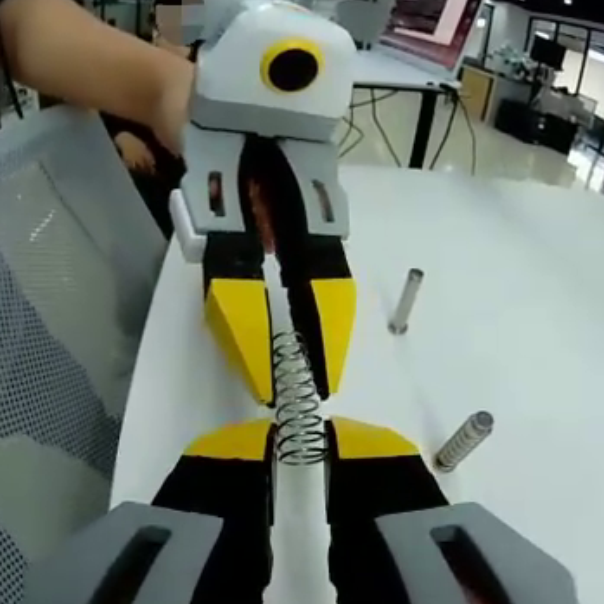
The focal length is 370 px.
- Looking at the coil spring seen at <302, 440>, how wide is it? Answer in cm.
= 1.5
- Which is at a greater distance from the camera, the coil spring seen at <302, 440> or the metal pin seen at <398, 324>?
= metal pin
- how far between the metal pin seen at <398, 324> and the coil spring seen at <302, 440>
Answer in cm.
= 18.4
